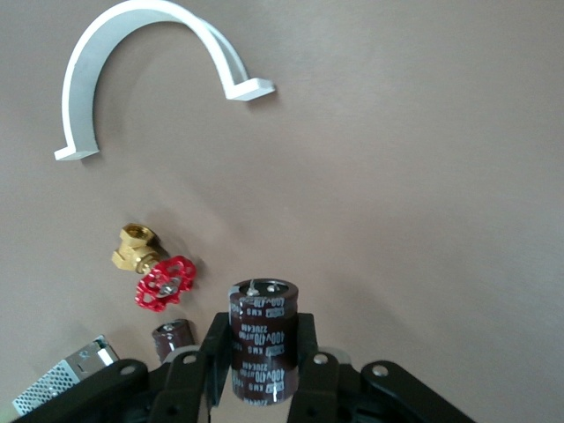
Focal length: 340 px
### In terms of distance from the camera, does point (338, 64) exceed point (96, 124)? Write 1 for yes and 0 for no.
0

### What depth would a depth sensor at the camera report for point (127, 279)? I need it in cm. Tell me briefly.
Approximately 32.3 centimetres.

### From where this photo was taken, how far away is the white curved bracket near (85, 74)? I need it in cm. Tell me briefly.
It's about 28.0 centimetres away.

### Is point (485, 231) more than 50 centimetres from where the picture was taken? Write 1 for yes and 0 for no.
0

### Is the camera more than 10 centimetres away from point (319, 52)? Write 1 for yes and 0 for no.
1

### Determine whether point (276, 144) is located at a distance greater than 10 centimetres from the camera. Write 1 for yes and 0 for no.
1

